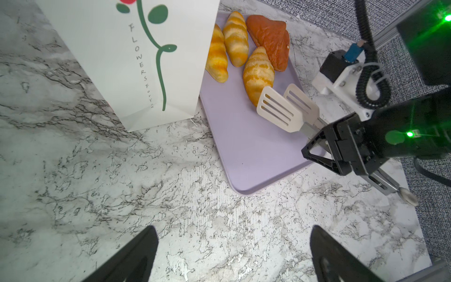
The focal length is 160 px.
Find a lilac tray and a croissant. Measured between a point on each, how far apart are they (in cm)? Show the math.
Lilac tray: pixel (260, 155), depth ≈ 32.6 cm
Croissant: pixel (259, 69), depth ≈ 32.4 cm
Difference in the image plane ≈ 16.4 cm
Depth difference = 32.6 − 32.4 = 0.2 cm
Distance = √(difference in the image plane² + depth difference²) = √(16.4² + 0.2²) = 16.4 cm
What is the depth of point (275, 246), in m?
0.293
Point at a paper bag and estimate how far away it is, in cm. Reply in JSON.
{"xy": [138, 44], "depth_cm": 13.3}
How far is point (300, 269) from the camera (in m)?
0.299
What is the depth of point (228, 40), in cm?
33.5
